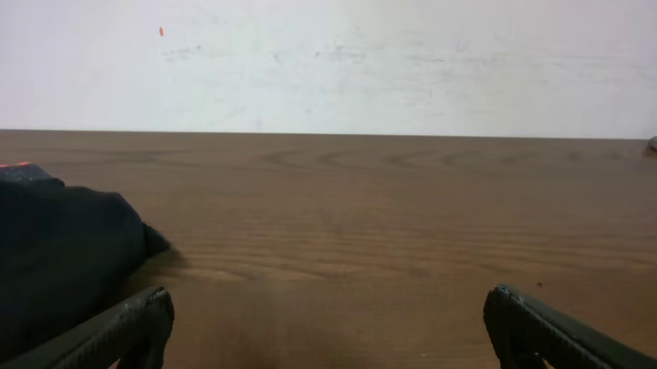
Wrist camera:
Question: Judging by depth only, is the point at (197,293) nearer to the viewer than the point at (325,156)?
[1] Yes
[2] No
Answer: 1

Question: Quick check: how far is the point at (526,21) from the point at (571,18)?
[1] 7.8 cm
[2] 15.0 cm
Answer: 1

Question: Tell me the distance from the camera to the point at (571,18).
[1] 54.9 cm
[2] 86.2 cm
[3] 135.4 cm
Answer: 1

Question: What's the 3D distance the point at (120,223) to the point at (325,156)?
[1] 62.6 cm
[2] 34.1 cm
Answer: 2

